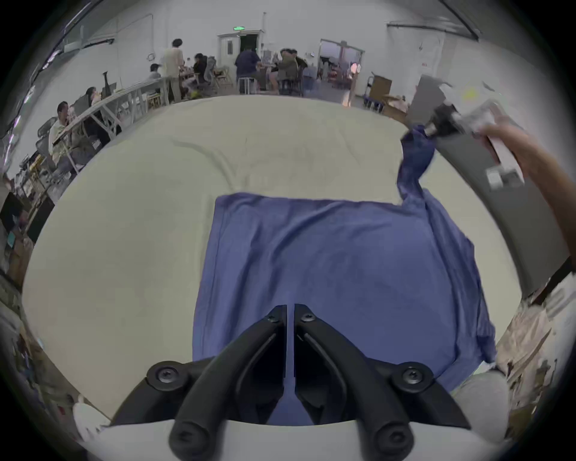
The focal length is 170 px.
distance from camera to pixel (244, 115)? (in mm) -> 559 mm
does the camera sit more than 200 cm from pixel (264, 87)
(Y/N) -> Y
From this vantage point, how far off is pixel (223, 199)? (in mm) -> 270 mm
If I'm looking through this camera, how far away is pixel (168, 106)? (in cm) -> 77.8 cm
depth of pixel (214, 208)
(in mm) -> 261 mm
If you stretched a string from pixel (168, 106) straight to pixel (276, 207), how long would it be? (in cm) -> 126.4 cm
